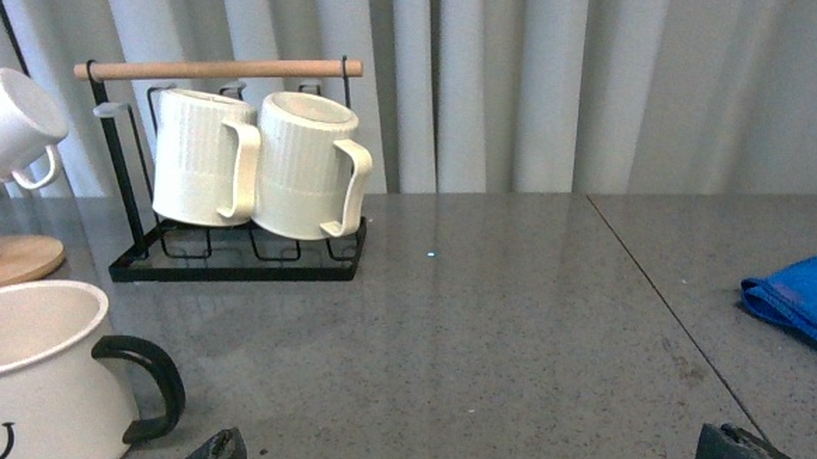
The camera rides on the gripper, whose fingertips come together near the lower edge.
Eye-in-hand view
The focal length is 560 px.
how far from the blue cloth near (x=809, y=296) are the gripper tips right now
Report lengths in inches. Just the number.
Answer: 16.3
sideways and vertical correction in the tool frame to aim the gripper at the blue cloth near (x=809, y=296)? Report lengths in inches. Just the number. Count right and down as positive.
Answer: [11.1, 4.7]
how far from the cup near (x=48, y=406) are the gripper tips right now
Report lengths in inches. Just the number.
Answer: 9.6
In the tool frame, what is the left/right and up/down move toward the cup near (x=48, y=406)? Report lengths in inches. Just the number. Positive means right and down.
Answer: [-7.1, 4.0]
